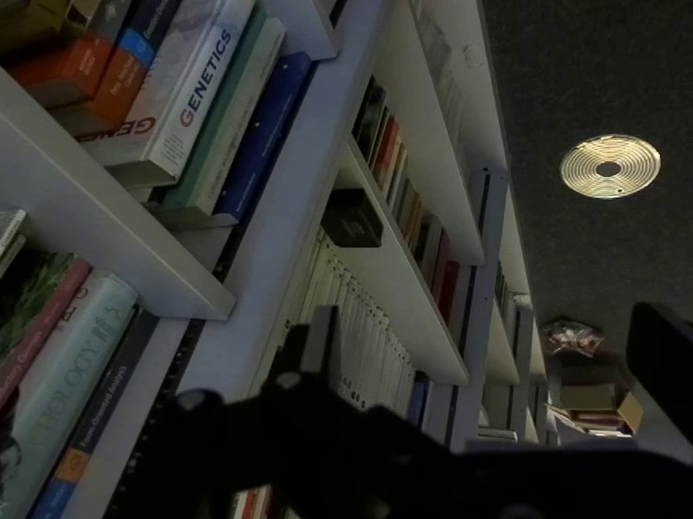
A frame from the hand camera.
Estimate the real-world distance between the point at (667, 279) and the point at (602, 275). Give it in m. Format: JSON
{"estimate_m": 0.26}
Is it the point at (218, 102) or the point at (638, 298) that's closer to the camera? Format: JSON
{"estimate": "point at (218, 102)"}
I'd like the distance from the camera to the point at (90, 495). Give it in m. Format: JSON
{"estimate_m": 0.46}
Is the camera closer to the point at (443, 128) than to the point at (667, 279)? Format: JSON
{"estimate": true}
